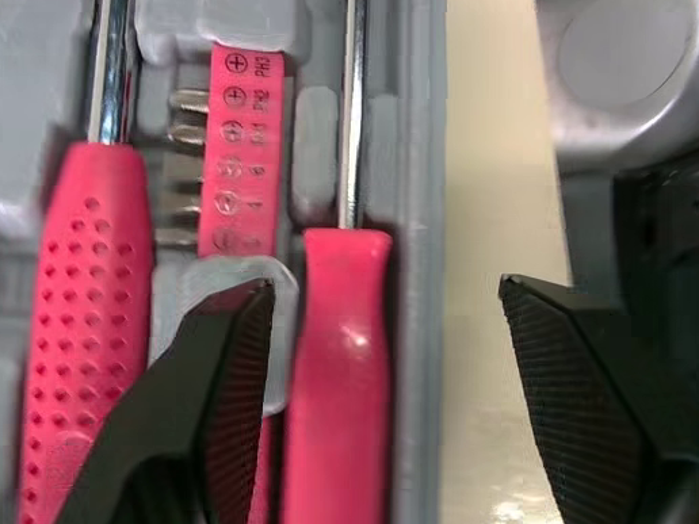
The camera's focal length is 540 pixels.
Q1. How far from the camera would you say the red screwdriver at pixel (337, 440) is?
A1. 10.7cm

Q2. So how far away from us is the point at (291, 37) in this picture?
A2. 11.9cm

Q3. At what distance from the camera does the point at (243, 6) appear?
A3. 11.9cm

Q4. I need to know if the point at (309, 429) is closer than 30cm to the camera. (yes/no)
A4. Yes

